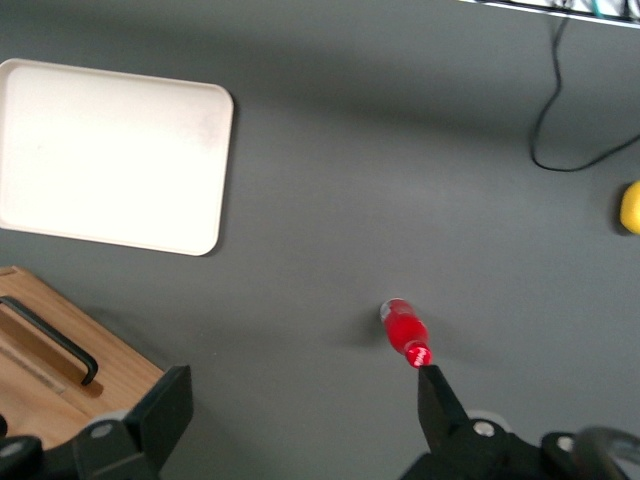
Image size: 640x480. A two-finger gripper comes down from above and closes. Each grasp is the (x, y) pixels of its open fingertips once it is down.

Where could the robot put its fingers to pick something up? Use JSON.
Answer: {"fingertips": [[391, 358], [431, 329]]}

